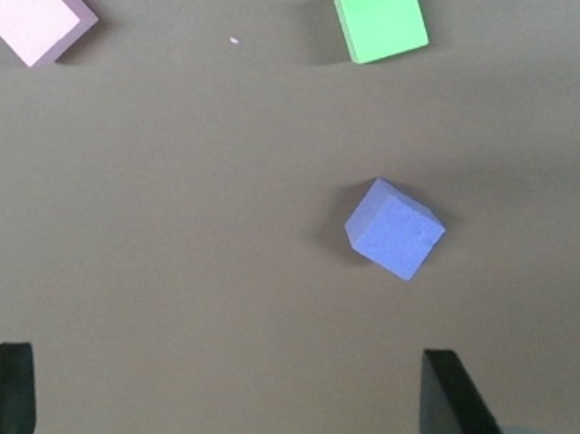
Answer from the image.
Operator: Would a rule saying the gripper must be to the left of the blue block at <394, 229>, in the camera's view, be satisfied?
Robot: yes
Operator: If a crop mistakenly cut the blue block at <394, 229> out of the photo, which half was removed, left or right?
Robot: right
Operator: If the photo were a map with north at the top, would the blue block at <394, 229> be north of the green block at <384, 26>?
Robot: no
